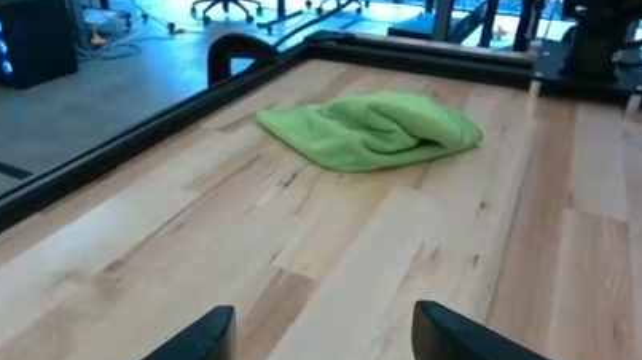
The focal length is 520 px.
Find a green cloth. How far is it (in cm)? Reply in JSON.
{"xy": [384, 129], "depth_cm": 44.6}
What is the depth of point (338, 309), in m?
0.308
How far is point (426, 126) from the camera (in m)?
0.453
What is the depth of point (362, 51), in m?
0.734
